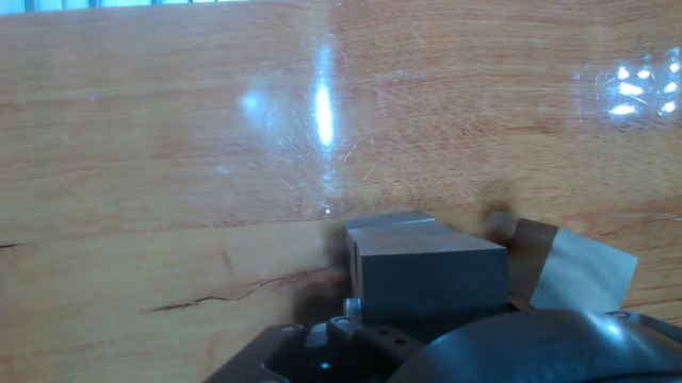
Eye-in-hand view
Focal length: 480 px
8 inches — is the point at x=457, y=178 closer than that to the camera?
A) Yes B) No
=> B
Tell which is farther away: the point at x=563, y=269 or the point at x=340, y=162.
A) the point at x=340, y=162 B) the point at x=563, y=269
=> A
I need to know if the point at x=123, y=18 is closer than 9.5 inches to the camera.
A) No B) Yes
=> A
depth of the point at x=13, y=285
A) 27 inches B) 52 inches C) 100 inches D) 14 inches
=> D
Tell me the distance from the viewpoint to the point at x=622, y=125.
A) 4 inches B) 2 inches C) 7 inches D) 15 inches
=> D
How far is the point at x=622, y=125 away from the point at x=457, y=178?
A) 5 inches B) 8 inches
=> A
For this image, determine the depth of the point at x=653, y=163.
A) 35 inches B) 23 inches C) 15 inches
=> C
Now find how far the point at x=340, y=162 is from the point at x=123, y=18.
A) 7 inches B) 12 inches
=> A
